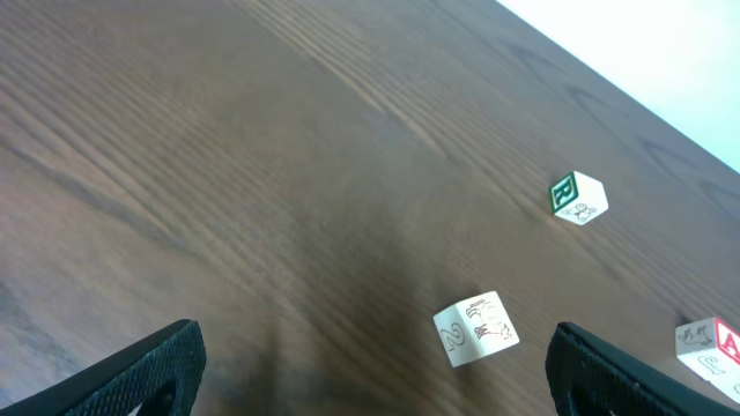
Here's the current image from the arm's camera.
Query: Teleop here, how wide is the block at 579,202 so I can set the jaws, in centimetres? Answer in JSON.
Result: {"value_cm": 4.6}
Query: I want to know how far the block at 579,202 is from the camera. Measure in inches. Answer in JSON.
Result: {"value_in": 12.0}
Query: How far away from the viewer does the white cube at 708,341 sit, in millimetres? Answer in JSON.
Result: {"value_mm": 273}
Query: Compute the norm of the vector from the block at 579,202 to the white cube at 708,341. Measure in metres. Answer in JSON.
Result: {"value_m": 0.132}
